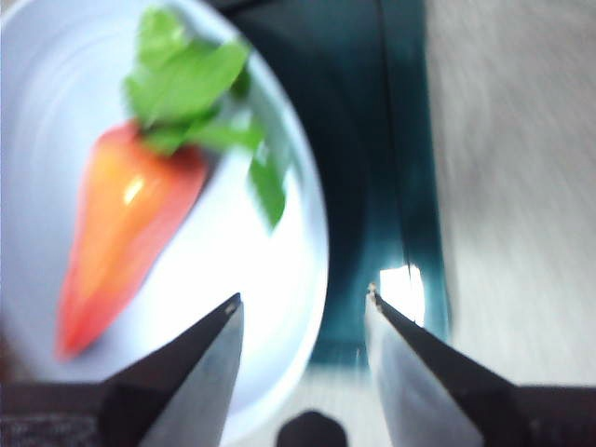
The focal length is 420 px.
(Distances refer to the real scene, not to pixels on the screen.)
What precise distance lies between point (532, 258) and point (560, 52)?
6.6cm

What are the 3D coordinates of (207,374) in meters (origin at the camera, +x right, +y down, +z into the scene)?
(-0.022, 0.034, 0.094)

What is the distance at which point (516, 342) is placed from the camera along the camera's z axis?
152mm

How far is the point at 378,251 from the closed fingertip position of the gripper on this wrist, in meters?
0.050

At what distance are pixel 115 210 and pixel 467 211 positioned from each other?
12.8cm

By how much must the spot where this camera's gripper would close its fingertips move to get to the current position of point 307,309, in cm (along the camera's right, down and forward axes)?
(0.0, 0.3, 3.1)

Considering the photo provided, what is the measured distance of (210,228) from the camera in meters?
0.188

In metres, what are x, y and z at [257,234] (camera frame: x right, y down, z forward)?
(-0.020, 0.005, 0.178)

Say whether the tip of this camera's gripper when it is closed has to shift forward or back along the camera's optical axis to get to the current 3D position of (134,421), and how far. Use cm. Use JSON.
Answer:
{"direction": "back", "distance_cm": 6.0}

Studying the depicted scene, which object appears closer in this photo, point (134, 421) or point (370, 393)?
point (134, 421)

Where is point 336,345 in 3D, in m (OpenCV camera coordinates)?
(0.013, 0.052, 0.177)

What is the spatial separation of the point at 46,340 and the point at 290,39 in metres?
0.194

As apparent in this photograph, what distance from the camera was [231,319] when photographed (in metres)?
0.109

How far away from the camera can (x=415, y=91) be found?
143mm

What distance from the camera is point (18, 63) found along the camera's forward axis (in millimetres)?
187

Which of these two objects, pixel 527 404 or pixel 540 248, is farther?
pixel 540 248

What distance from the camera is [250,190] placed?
17.5 centimetres

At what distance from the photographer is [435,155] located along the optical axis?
0.145 meters

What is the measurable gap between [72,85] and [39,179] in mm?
55

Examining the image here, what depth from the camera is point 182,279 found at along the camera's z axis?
0.201 metres

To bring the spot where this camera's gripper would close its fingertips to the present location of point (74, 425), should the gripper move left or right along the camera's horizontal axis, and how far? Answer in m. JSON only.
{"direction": "left", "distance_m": 0.030}

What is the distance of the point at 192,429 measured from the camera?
8.7cm

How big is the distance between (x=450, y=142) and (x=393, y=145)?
0.019 m

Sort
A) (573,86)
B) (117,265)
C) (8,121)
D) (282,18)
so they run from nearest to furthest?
(573,86)
(282,18)
(117,265)
(8,121)

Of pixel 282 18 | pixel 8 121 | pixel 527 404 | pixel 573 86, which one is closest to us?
pixel 527 404

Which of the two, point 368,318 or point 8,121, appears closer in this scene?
point 368,318
